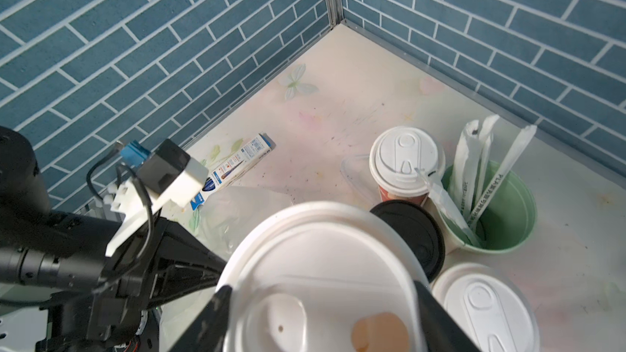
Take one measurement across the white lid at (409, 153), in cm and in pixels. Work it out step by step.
Real size ~ 8.5 cm
Endpoints: (384, 189), (426, 132)
Apparent size = sqrt((426 - 384)**2 + (189 - 132)**2) = 71 px
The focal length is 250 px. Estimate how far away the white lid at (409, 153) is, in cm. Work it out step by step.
Distance = focal length * real size / apparent size = 250 * 8.5 / 71 = 29.9 cm
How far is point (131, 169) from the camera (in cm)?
17.5
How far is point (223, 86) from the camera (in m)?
0.656
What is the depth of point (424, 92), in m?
0.561
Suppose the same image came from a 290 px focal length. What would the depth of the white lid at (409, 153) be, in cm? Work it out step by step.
Distance = focal length * real size / apparent size = 290 * 8.5 / 71 = 34.7 cm
